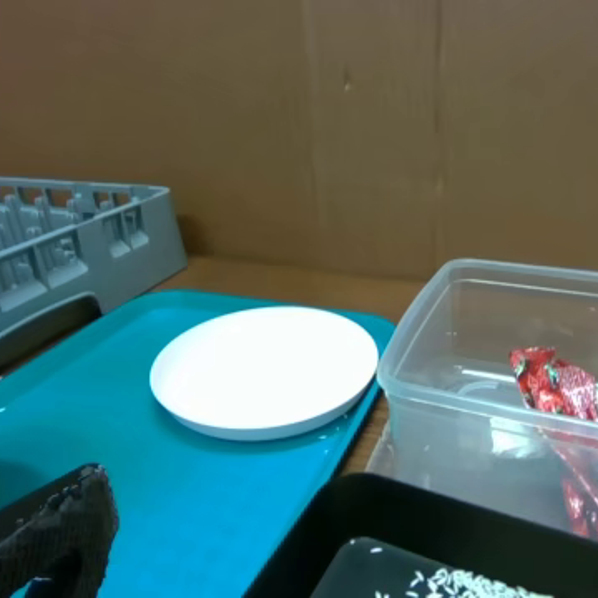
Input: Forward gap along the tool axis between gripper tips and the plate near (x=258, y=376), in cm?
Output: approx. 31.4 centimetres
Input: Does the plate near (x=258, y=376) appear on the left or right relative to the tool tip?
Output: left
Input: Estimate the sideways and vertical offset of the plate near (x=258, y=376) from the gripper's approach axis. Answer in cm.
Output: left 9.6 centimetres; down 17.9 centimetres
